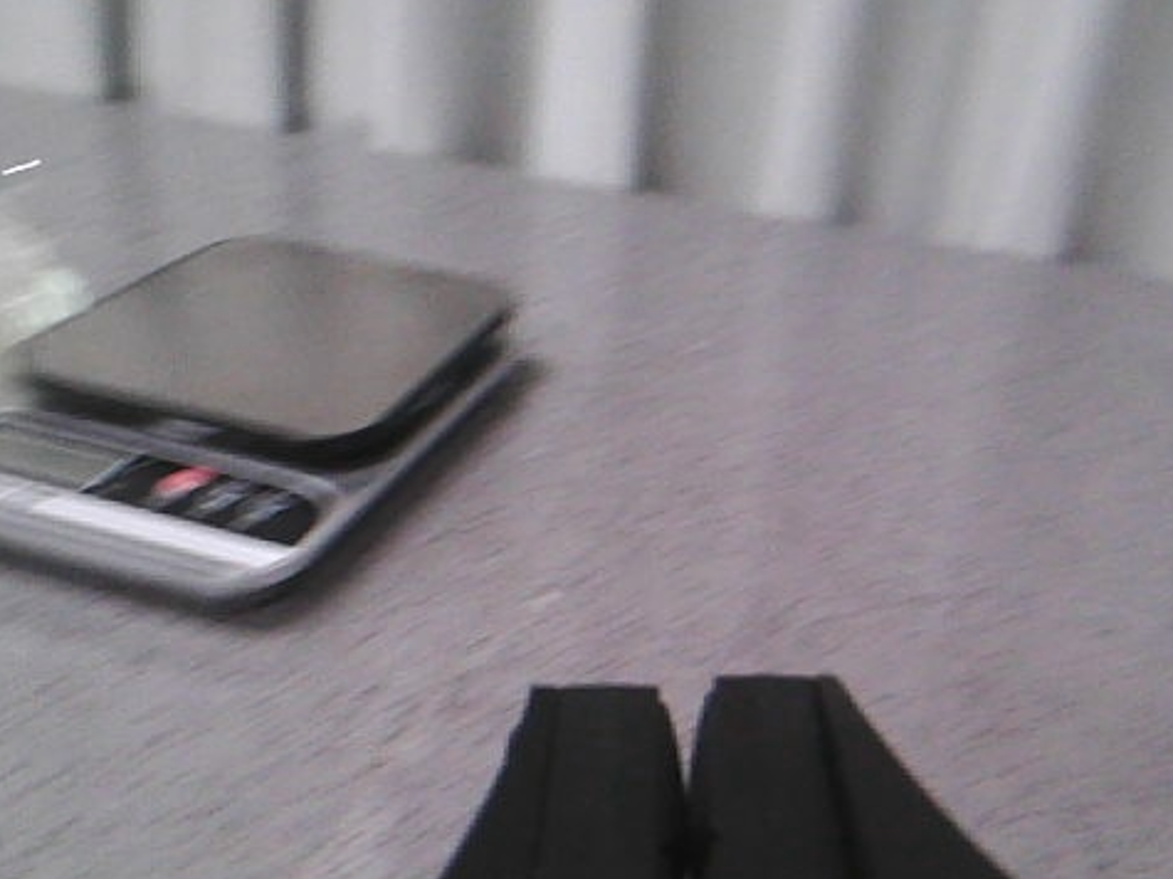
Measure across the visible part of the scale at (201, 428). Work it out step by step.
Actual span ≈ 20.0 cm
Edges: (1, 545), (487, 286)
Apparent span = sqrt((487 - 1)^2 + (545 - 286)^2) = 551 px
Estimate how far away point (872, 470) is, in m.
0.464
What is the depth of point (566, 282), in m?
0.605
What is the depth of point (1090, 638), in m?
0.381
